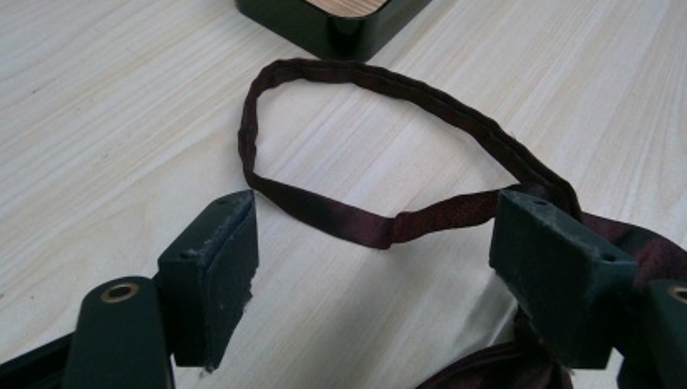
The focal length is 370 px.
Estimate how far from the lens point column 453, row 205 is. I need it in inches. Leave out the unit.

6.0

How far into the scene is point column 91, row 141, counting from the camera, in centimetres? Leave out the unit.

16.8

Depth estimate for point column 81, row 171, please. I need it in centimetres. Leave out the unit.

16.1

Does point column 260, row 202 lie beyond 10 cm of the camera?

Yes

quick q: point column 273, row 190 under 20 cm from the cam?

Yes

